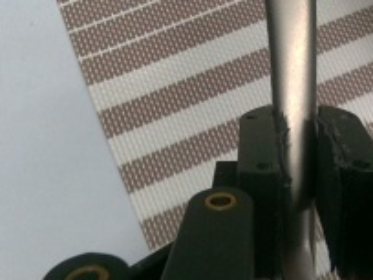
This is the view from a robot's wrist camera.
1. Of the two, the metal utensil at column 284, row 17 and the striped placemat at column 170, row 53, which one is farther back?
striped placemat
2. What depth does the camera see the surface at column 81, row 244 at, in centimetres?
16.0
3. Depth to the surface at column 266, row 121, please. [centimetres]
9.4
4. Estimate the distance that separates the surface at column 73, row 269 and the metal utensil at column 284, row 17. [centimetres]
6.9
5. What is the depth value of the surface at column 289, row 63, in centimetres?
9.2
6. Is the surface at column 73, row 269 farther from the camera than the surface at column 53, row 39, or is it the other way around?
surface at column 53, row 39
